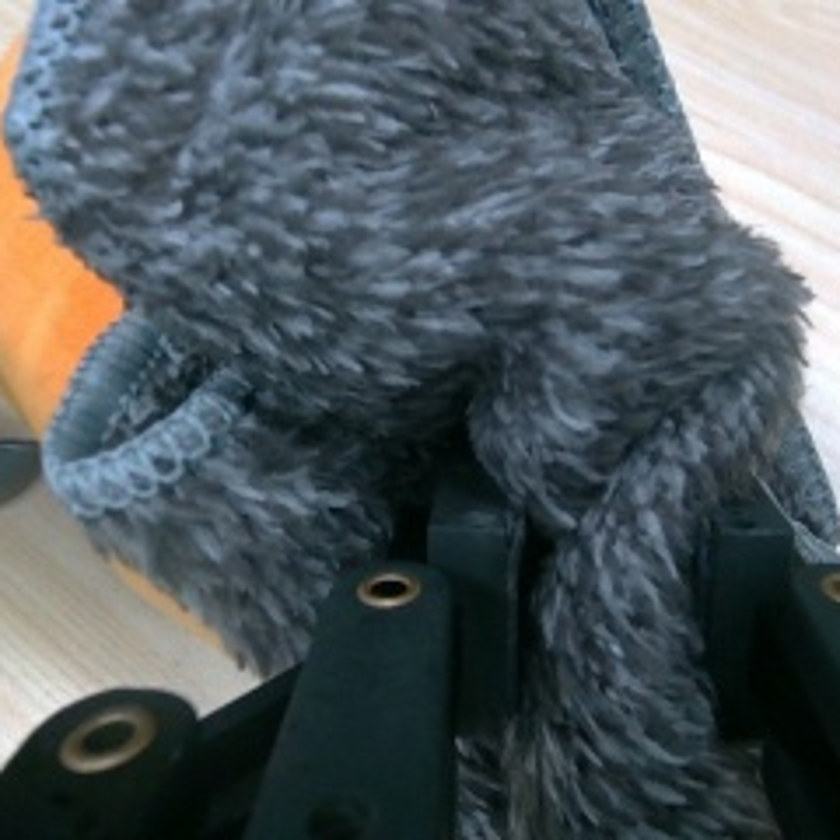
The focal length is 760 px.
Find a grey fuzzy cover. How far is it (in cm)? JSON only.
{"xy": [376, 190], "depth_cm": 7.2}
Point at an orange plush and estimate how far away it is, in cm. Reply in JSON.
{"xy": [36, 306], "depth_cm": 10.1}
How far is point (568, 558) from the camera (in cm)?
7.9
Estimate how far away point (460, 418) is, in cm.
8.4
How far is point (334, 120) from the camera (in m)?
0.07
